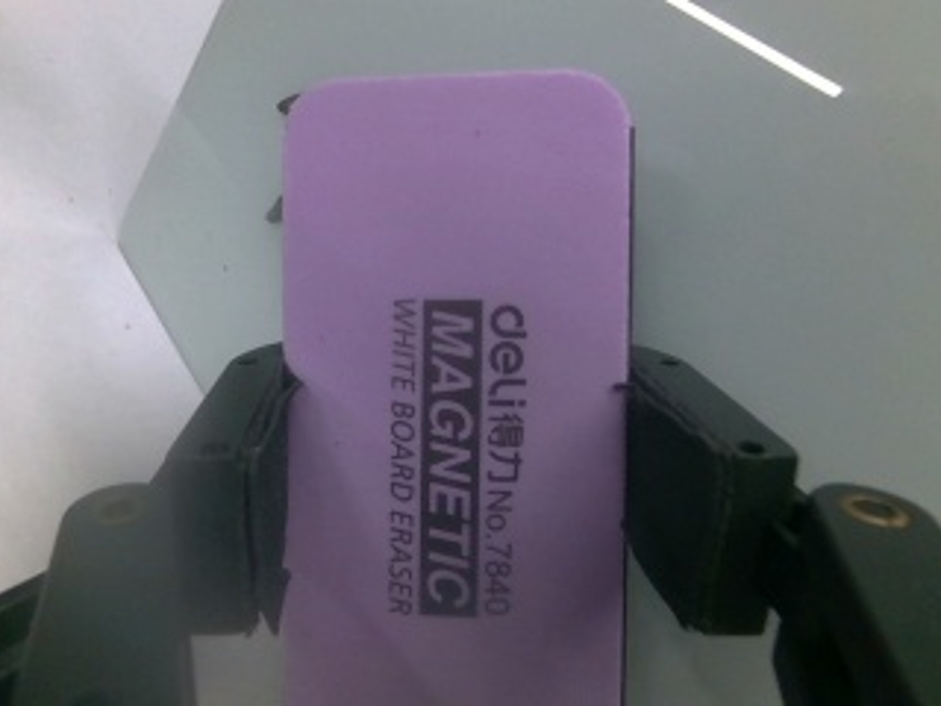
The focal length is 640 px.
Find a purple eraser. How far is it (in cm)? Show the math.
Location: (460, 172)
Endpoints: (305, 387), (620, 389)
Size in pixels = √((620 − 305)² + (389 − 387)²) = 315 px
Real size ≈ 3.9 cm
Distance from the camera = focal length × real size / size in pixels = 640 × 3.9 / 315 = 7.9 cm
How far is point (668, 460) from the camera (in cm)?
7.3
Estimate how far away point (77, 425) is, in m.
0.170
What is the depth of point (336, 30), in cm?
15.1
